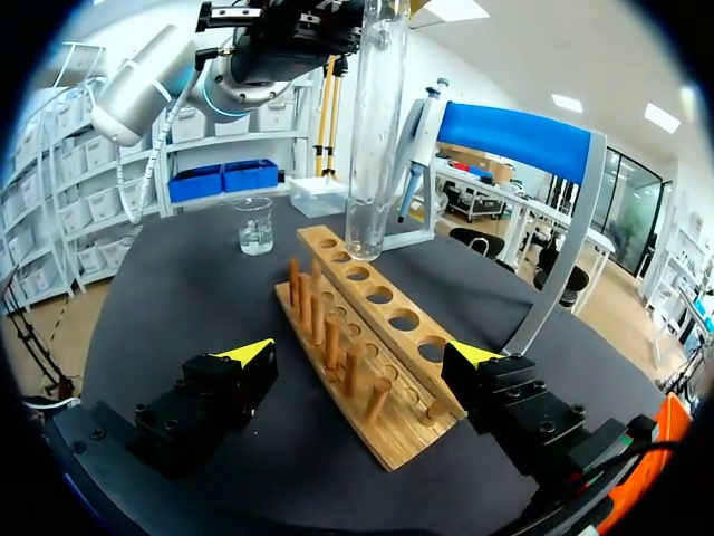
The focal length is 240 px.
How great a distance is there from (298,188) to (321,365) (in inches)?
17.55

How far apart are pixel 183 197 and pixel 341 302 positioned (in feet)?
5.40

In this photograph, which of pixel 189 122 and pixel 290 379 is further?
pixel 189 122

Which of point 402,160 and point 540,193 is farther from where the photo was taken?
point 540,193

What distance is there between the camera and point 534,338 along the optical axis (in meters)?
0.24

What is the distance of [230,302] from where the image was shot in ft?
0.87

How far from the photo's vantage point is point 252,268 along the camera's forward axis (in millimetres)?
332

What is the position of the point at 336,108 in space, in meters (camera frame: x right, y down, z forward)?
(-0.220, -1.309, 1.725)

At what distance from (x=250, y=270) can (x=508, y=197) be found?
175.7 centimetres

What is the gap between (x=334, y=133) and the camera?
72.87 inches

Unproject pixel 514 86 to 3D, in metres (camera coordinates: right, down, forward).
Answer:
(2.909, -3.307, 2.815)

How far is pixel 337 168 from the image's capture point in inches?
96.77

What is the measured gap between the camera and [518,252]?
245.3 centimetres

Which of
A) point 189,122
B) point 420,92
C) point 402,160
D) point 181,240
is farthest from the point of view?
point 420,92

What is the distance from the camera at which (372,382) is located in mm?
182

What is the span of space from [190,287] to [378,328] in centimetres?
28.6

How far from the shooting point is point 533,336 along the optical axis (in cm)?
19.3

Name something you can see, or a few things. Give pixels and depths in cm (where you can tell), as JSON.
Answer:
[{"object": "pipette", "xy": [418, 139], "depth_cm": 28.1}, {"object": "small beaker", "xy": [256, 226]}]
